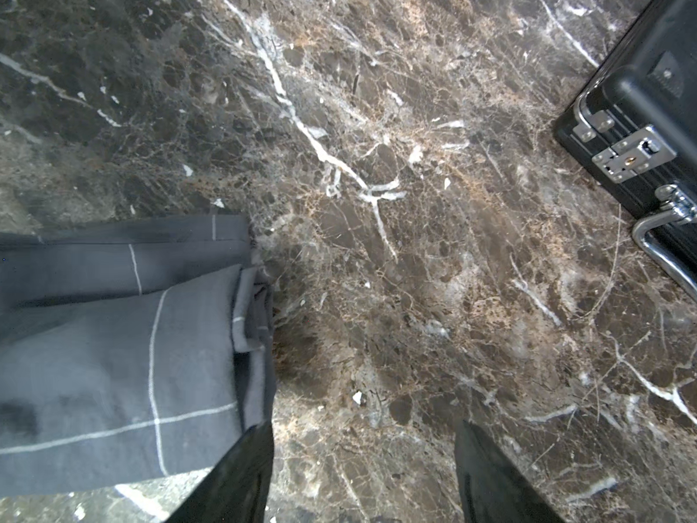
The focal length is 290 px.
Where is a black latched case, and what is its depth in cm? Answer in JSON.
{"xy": [674, 120], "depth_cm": 18.7}
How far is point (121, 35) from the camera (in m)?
0.198
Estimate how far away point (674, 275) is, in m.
0.236
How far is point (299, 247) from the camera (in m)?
0.197
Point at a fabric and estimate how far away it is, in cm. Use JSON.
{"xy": [110, 378], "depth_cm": 13.3}
